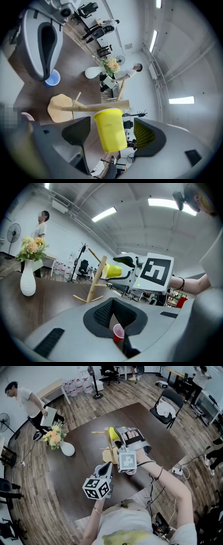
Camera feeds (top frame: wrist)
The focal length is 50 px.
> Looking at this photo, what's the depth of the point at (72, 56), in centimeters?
31.6
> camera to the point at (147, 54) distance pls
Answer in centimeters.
300.2
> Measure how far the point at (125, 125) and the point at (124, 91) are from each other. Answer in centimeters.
202.1
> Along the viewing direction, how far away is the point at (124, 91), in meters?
3.271
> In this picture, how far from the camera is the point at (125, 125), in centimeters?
266.2
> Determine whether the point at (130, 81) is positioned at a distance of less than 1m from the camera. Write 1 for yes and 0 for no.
0
